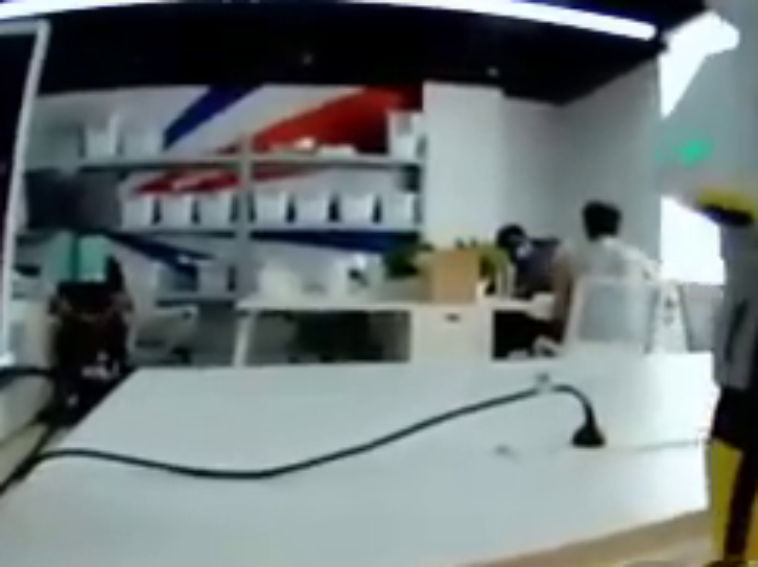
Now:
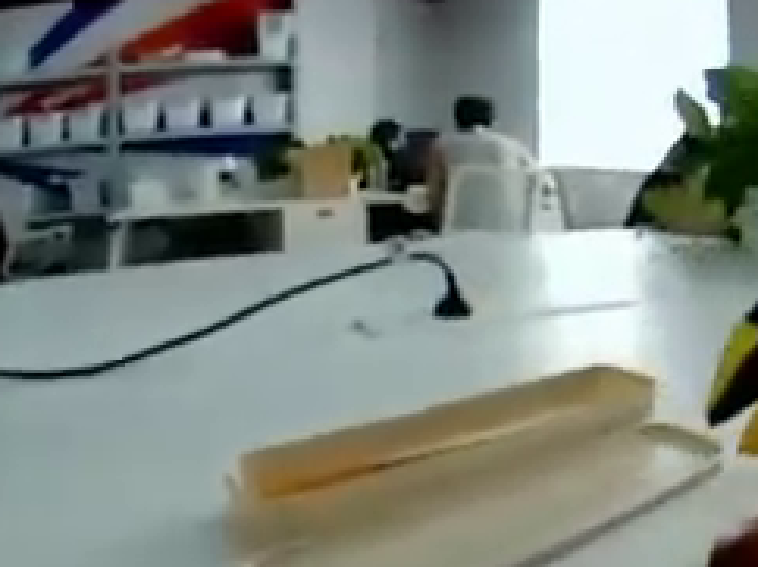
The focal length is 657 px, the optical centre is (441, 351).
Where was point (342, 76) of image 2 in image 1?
[470, 178]
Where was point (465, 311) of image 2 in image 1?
[599, 441]
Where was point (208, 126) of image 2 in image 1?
[337, 221]
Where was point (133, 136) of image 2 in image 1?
[262, 224]
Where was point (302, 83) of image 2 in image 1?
[430, 182]
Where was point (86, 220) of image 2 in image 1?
[212, 303]
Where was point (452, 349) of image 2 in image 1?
[591, 478]
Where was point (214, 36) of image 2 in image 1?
[345, 131]
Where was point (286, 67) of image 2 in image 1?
[415, 166]
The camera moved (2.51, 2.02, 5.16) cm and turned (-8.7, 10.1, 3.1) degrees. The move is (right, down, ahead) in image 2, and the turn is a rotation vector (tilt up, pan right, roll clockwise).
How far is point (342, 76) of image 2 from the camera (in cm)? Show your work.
In image 1: (470, 178)
Lens distortion: too large to triangulate
Depth by eye: about 479.7 cm
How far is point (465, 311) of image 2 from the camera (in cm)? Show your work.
In image 1: (599, 441)
Lens distortion: small
Without the rotation = (599, 441) rotated by (8.7, -10.1, -3.1) degrees = (481, 334)
Shift in y = 334 - 311 = 23 px
Pixels from centre = 334 - 351 = -17 px
Depth = (focal length * move down - pixels from centre * move ahead) / shift = (657 * 2.02 - (-17) * 5.16) / 23 = (1327.14 - (-87.72)) / 23 = 1414.86 / 23 = 61.5 cm
